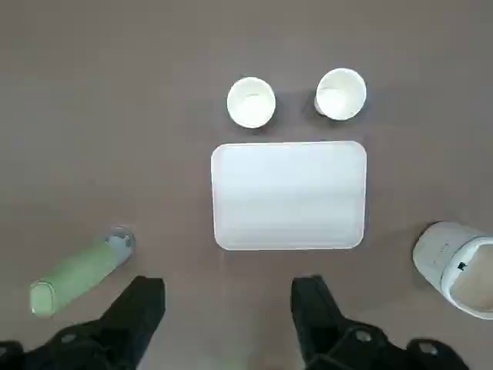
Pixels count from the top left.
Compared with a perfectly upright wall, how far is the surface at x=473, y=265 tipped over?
65°
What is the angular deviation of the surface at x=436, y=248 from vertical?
2°
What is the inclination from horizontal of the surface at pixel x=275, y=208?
0°
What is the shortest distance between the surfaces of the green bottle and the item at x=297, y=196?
18cm
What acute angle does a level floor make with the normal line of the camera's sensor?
80°
